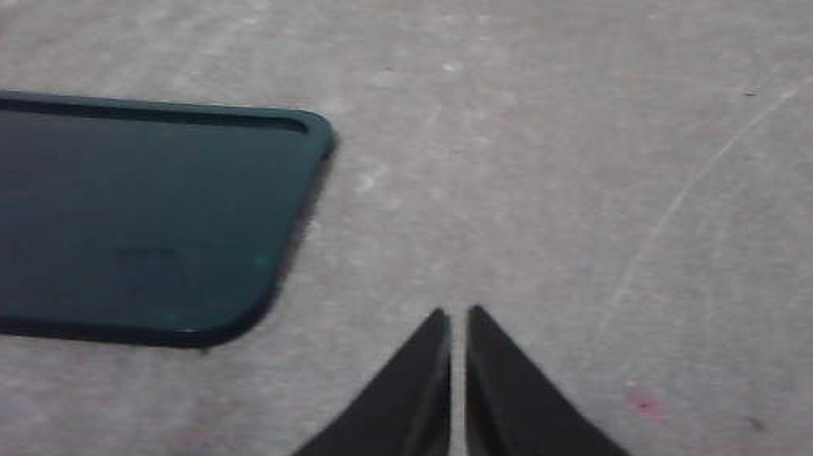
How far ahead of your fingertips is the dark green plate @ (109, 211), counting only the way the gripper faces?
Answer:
Approx. 19 centimeters.
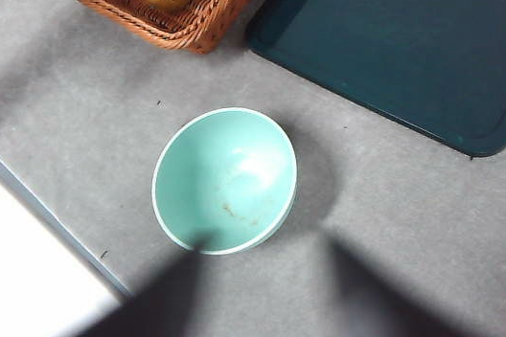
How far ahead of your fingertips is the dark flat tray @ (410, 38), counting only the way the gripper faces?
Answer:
Approx. 30 centimeters.
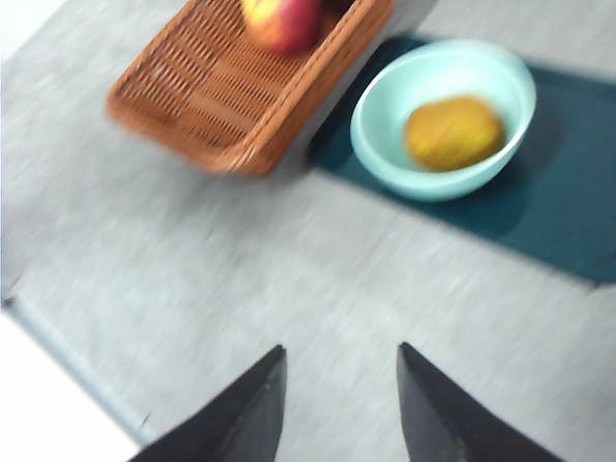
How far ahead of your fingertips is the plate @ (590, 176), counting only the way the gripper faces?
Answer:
Approx. 22 centimeters.
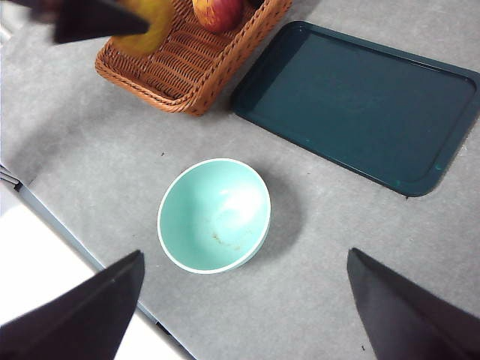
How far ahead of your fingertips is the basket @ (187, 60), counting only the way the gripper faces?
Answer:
Approx. 42 centimeters.
